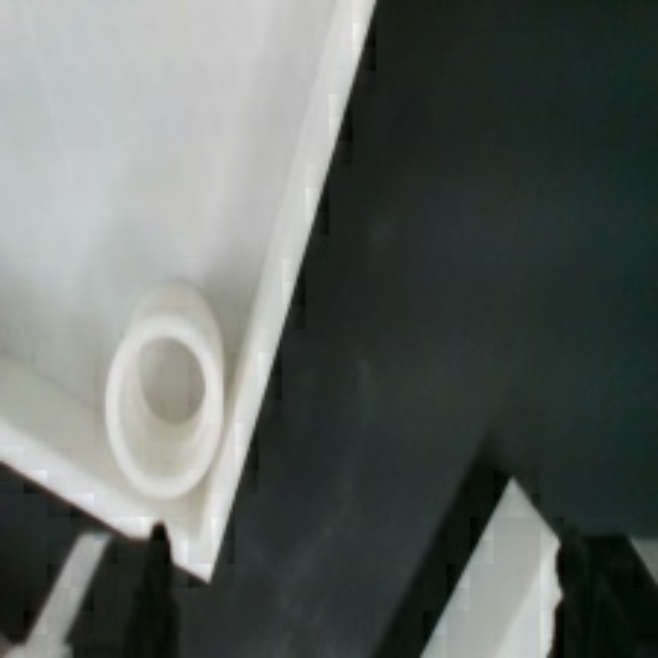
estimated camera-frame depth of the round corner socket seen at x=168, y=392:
15.7 cm
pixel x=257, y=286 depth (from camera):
16.0 cm
